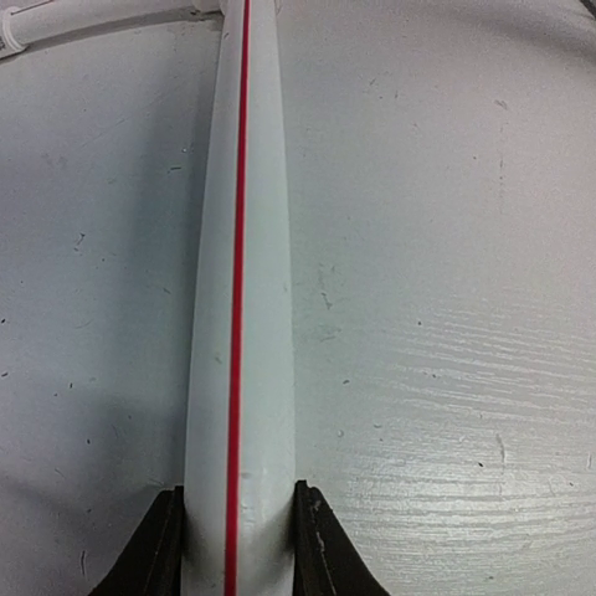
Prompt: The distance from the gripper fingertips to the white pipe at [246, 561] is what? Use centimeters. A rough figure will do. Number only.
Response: 2

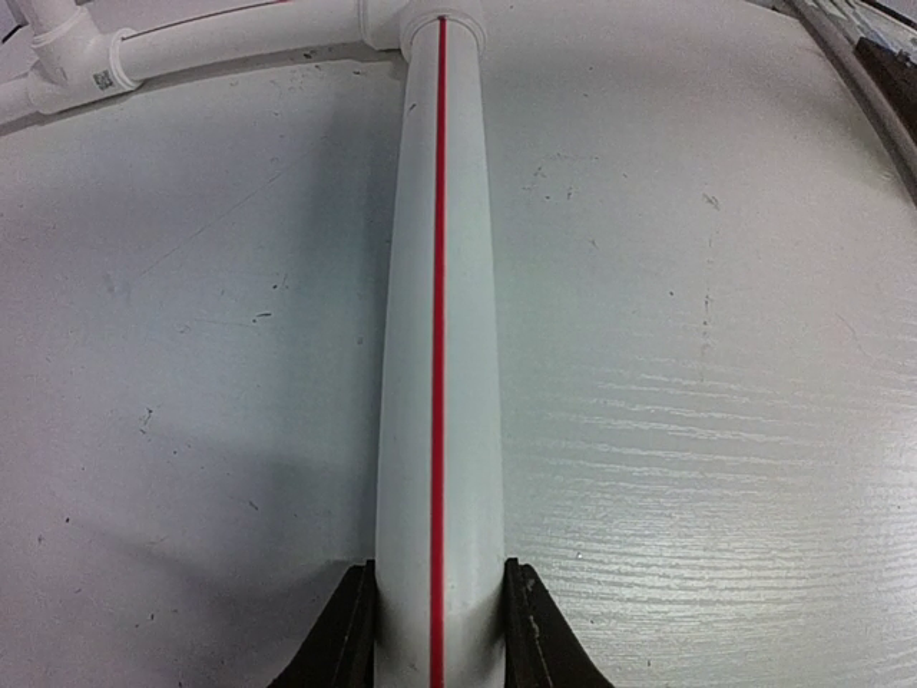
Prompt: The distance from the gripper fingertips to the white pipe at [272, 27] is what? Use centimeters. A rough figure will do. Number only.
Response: 21

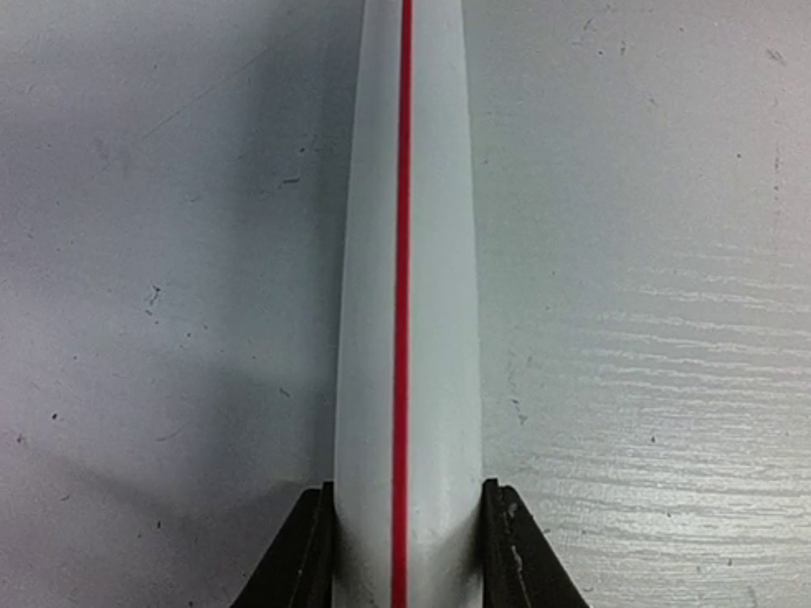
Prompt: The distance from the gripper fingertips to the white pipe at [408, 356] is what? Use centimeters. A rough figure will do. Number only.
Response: 3

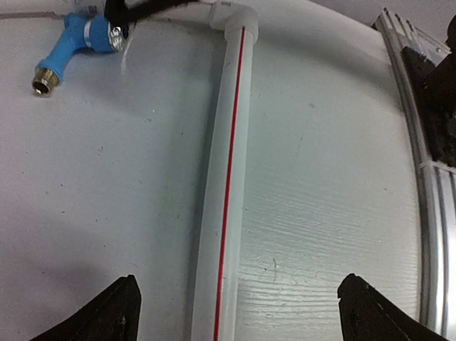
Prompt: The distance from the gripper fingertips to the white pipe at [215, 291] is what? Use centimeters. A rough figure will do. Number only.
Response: 5

